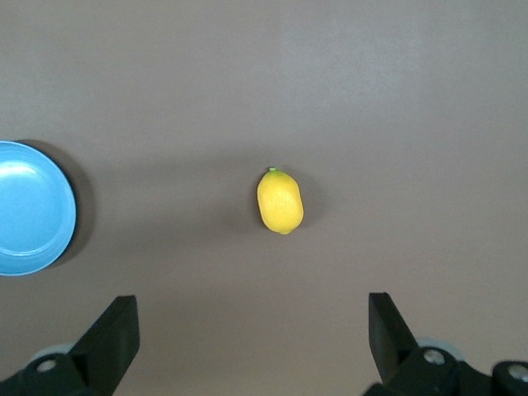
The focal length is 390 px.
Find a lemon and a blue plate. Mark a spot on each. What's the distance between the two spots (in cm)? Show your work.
Lemon: at (279, 192), depth: about 52.5 cm
Blue plate: at (15, 211), depth: about 57.3 cm
Gap in the image plane: about 39.0 cm
Depth gap = 57.3 - 52.5 = 4.8 cm
Total distance = sqrt(gap in the image plane^2 + depth gap^2) = sqrt(39.0^2 + 4.8^2) = 39.3 cm
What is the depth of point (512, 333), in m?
0.597
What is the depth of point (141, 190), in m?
0.576
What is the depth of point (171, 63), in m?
0.552
